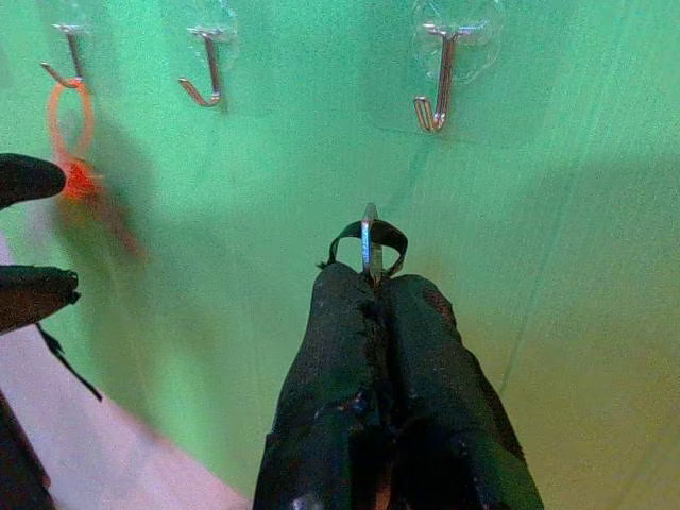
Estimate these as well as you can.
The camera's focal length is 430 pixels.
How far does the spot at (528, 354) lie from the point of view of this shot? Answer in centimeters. ~12.4 centimeters
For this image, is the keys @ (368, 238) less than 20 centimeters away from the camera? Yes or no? Yes
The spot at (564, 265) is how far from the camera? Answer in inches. ~4.3 inches
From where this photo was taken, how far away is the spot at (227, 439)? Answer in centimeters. ~26.9 centimeters
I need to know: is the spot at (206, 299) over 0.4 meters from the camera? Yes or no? No
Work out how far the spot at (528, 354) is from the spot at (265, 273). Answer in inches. ~4.0 inches
